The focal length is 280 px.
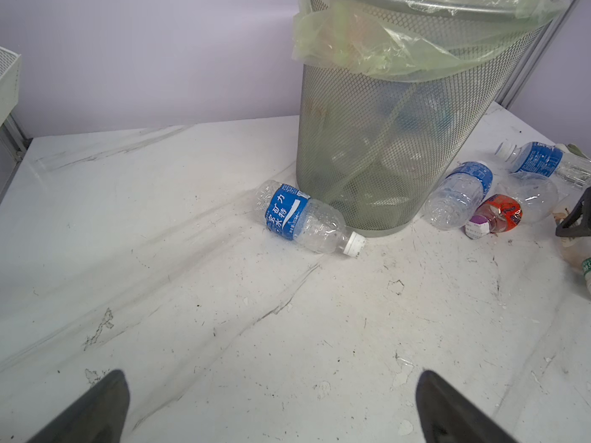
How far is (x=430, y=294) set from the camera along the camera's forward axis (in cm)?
39.8

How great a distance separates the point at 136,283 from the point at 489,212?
0.520 metres

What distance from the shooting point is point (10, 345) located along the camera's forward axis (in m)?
0.291

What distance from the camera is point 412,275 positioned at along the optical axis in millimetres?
414

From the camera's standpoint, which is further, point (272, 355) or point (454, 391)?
point (272, 355)

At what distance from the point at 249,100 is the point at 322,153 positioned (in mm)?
335

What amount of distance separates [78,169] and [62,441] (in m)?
0.552

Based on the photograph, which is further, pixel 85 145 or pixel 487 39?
pixel 85 145

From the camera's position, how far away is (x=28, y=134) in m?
0.539

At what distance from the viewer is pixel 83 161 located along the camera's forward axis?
49.7cm

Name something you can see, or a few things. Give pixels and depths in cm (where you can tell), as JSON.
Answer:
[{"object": "blue-labelled bottle", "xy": [304, 219], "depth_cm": 39.0}, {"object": "grey mesh bin", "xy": [382, 129]}]

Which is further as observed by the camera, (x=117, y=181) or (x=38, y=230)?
(x=117, y=181)

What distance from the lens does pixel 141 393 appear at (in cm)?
28.0

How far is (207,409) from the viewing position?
0.279 meters

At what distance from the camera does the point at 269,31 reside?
559 millimetres

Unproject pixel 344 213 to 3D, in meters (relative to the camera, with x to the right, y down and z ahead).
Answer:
(0.071, -0.011, 0.428)

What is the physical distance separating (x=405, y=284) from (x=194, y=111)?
0.528 meters

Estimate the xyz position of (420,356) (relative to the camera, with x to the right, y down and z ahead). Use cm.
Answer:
(14.4, 14.6, 34.1)
